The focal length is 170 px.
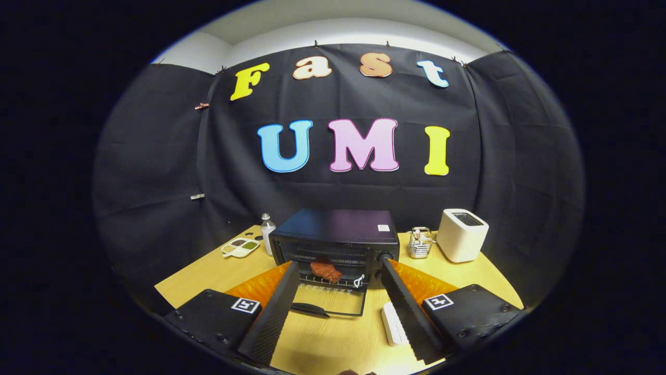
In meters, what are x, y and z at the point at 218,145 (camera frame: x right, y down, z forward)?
(-0.743, -0.353, 0.833)

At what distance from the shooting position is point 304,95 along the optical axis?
76.6 cm

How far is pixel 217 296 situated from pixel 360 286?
403 millimetres

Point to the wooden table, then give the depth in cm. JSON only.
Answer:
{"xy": [208, 273], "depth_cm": 41.1}

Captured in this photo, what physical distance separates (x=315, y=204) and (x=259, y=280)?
2.619 ft

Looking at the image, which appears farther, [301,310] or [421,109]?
[421,109]

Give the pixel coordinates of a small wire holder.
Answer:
(419, 242)

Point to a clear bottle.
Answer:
(267, 231)

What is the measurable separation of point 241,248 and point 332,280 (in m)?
0.431

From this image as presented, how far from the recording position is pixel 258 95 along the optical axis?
30.41 inches

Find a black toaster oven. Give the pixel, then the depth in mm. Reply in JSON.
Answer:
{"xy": [335, 242], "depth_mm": 360}

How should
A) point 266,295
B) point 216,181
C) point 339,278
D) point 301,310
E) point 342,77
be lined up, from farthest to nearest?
point 216,181 > point 342,77 > point 339,278 > point 301,310 > point 266,295

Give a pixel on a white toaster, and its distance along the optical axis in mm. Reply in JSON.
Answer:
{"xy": [461, 234], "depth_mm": 412}

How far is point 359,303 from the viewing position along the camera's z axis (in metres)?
0.341

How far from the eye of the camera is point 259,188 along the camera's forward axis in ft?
2.906

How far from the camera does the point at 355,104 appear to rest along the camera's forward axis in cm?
76.0

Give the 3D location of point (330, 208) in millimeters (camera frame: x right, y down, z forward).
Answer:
(-37, 82, 890)

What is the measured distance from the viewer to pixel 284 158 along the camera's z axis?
85.6cm

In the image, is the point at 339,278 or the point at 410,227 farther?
the point at 410,227

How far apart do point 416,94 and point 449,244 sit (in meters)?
0.865

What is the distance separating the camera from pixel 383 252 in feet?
1.164

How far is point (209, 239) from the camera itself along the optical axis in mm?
836

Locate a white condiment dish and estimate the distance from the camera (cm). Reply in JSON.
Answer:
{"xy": [240, 247], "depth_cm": 59.1}
